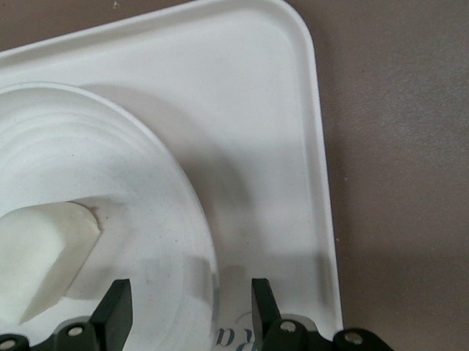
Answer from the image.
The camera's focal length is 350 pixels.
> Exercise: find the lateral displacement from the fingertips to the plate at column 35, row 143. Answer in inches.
3.8in to the left
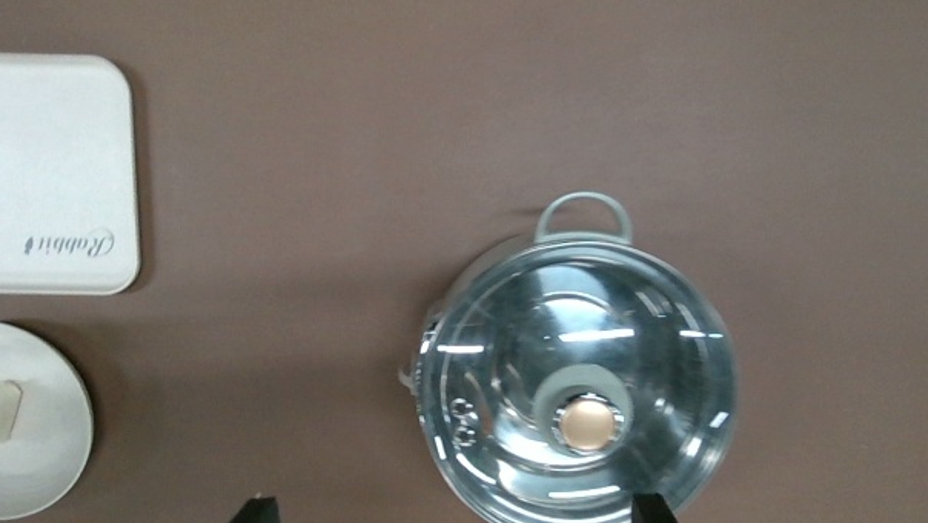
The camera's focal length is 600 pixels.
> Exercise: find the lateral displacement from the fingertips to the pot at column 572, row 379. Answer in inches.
2.7in to the right
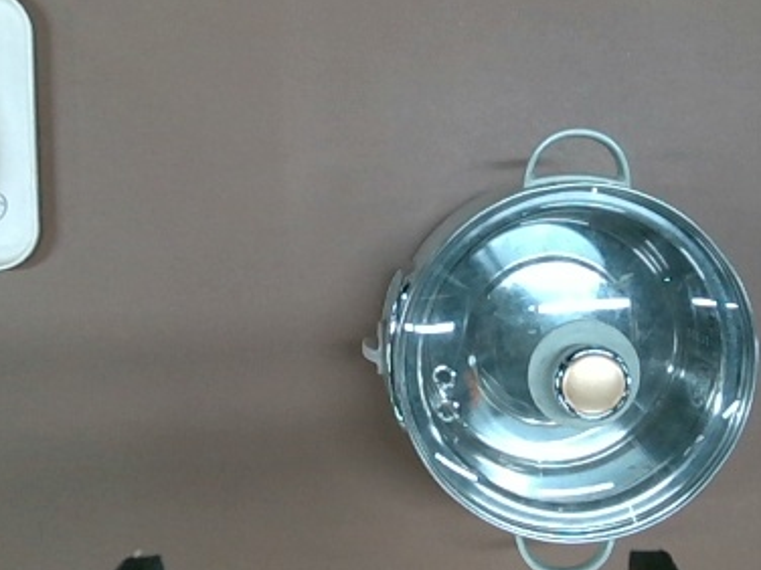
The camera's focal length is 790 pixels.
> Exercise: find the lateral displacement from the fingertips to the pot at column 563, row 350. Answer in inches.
3.3in to the right
